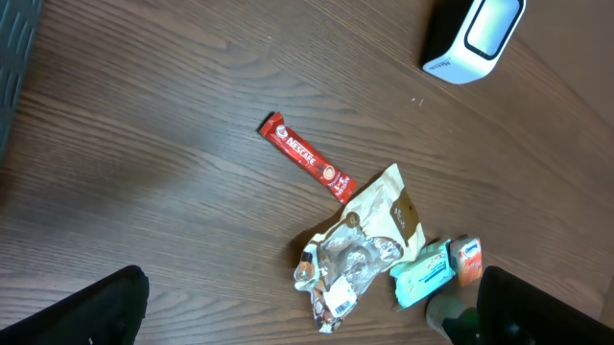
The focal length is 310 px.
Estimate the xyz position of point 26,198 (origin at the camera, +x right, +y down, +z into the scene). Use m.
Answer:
(-0.258, 0.024, 0.283)

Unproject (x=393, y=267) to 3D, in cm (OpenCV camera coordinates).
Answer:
(13.1, 14.5, 47.5)

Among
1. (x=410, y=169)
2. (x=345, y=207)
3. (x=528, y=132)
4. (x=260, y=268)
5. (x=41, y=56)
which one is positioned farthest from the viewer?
(x=528, y=132)

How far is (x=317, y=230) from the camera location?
0.422 m

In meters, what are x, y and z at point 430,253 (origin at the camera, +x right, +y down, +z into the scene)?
(0.197, 0.130, 0.500)

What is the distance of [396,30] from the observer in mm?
437

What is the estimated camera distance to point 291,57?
375 mm

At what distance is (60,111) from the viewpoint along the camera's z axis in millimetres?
286

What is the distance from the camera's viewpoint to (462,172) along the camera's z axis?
53.3cm

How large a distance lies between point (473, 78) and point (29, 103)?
528 mm

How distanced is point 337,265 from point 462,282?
0.265 m

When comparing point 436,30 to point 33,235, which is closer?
point 33,235

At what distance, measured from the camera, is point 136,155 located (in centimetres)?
31.7

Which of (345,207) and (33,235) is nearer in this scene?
(33,235)

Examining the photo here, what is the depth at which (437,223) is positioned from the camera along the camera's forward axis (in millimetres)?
522

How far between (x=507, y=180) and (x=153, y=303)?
2.040 feet

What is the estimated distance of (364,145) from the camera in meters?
0.437

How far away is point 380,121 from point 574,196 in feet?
1.933

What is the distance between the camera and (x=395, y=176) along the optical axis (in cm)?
46.2

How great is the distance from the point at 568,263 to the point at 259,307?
0.761 m

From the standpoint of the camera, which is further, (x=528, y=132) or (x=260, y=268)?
(x=528, y=132)

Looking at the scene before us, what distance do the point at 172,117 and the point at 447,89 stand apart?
407 mm

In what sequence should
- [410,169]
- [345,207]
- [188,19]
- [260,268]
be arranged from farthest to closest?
[410,169]
[345,207]
[260,268]
[188,19]
